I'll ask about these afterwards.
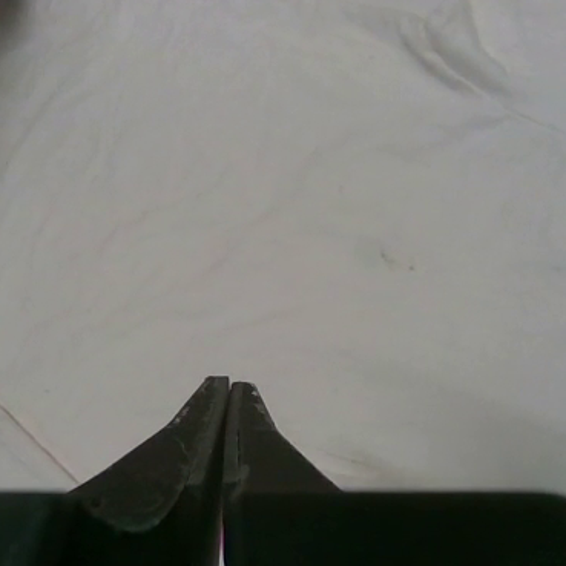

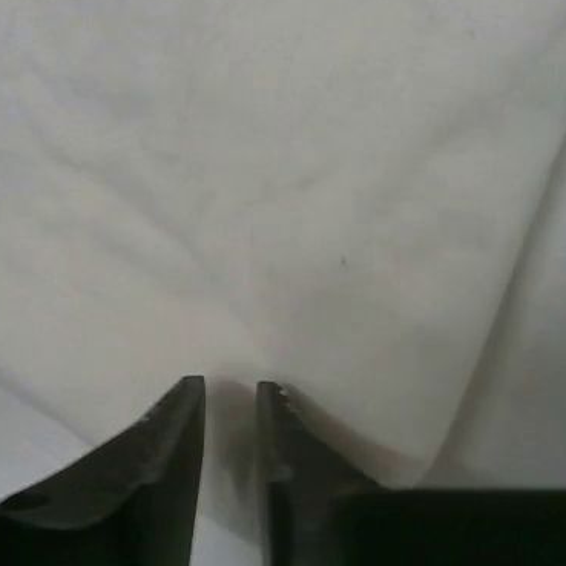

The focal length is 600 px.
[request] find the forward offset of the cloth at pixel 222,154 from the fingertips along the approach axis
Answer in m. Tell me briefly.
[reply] The cloth at pixel 222,154 is 0.05 metres ahead.
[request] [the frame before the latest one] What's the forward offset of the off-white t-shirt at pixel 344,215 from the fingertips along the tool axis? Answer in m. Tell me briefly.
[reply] 0.14 metres ahead.
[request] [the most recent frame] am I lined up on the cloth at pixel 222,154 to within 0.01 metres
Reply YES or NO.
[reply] NO
